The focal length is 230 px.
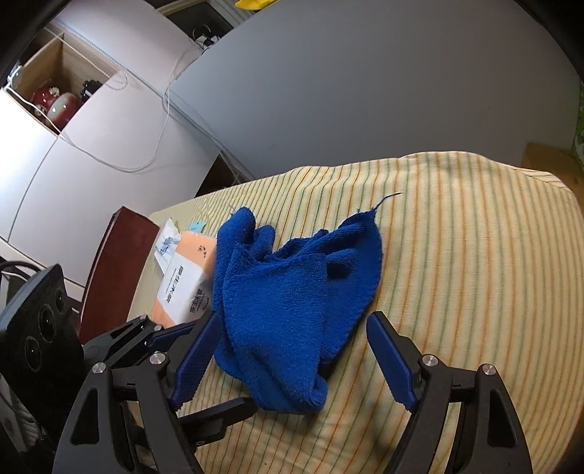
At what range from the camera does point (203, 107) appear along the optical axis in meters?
0.544

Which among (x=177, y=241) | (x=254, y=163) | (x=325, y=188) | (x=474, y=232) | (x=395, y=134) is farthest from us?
(x=254, y=163)

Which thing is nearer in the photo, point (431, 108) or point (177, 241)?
point (177, 241)

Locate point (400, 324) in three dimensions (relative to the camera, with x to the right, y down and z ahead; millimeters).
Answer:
(65, 42, 120)

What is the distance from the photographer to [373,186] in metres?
0.170

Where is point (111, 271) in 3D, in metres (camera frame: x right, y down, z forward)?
(-0.351, 0.035, 0.334)

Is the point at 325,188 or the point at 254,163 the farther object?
the point at 254,163

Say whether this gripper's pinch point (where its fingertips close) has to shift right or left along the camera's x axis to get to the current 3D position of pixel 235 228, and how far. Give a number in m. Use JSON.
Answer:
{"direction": "left", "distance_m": 0.047}

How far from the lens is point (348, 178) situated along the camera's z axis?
0.622 feet

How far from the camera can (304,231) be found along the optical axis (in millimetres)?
189

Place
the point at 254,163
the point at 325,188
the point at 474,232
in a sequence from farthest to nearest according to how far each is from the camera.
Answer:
1. the point at 254,163
2. the point at 325,188
3. the point at 474,232

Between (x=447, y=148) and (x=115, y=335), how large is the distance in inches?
27.10

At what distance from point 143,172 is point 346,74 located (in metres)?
0.584

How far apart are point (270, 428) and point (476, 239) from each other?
7.58 inches

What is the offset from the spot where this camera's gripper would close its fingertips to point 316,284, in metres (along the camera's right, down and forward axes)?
(0.012, -0.019, 0.000)

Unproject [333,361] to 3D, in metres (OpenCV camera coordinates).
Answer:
(0.026, 0.069, 0.132)

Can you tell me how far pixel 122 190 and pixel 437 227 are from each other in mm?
680

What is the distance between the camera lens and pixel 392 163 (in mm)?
173

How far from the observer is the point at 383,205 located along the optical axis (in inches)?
6.28

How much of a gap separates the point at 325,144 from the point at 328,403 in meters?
0.617

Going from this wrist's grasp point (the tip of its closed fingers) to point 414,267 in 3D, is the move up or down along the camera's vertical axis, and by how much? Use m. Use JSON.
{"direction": "up", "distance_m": 0.028}

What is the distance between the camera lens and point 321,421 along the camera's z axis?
0.114 meters

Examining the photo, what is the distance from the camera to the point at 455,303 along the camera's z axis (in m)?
0.106

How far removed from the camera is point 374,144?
1.699 ft

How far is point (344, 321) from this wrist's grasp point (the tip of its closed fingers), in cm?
3.0

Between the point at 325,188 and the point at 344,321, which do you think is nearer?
the point at 344,321

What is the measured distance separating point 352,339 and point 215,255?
121mm
